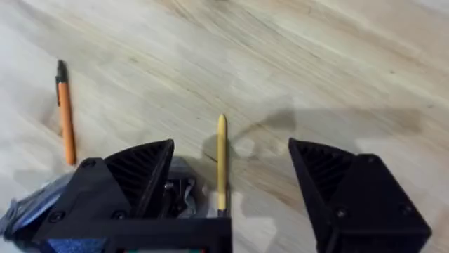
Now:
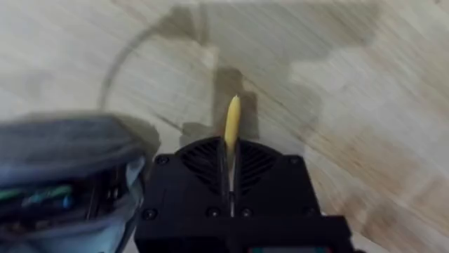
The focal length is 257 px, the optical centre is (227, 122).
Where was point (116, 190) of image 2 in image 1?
[179, 201]
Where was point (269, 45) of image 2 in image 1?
[277, 107]
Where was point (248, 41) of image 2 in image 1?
[263, 106]
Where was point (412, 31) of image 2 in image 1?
[378, 90]
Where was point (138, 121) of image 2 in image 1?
[196, 159]
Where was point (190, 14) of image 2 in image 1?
[227, 93]
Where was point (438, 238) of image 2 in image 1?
out of view
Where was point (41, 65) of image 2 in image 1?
[146, 126]
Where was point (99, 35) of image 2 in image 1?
[178, 108]
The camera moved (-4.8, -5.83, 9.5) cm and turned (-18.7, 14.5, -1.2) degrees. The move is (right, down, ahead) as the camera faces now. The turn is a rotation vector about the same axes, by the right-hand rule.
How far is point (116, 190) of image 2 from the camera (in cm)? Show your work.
Same point in image 1: (179, 201)
Lens distortion: small
With the camera's turn undone = (179, 201) rotated by (18.7, -14.5, 1.2) degrees = (109, 115)
Disparity in y = 115 - 190 = -75 px
Pixels from centre = 115 - 122 = -7 px
Depth = (focal length * move down - pixels from centre * move ahead) / disparity = (257 * (-5.83) - (-7) * 9.5) / (-75) = (-1498.31 - (-66.5)) / (-75) = -1431.81 / (-75) = 19.1 cm
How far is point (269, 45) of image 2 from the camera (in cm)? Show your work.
Same point in image 1: (277, 107)
Lens distortion: small
With the camera's turn undone = (277, 107) rotated by (18.7, -14.5, 1.2) degrees = (213, 19)
Disparity in x = 213 - 269 = -56 px
Pixels from centre = 213 - 227 = -14 px
Depth = (focal length * move right - pixels from centre * move ahead) / disparity = (257 * (-4.8) - (-14) * 9.5) / (-56) = (-1233.6 - (-133)) / (-56) = -1100.6 / (-56) = 19.7 cm
